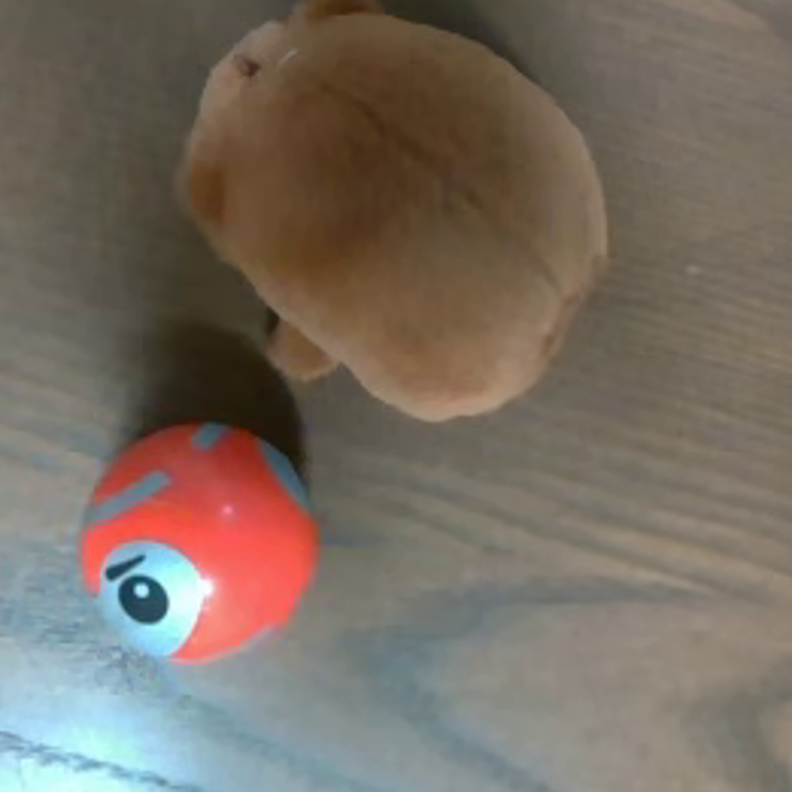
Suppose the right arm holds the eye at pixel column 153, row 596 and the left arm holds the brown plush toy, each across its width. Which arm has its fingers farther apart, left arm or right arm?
left arm
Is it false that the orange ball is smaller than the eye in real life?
yes
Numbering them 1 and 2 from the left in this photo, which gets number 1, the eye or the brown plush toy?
the eye
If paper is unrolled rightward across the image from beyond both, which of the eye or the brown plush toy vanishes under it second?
the brown plush toy
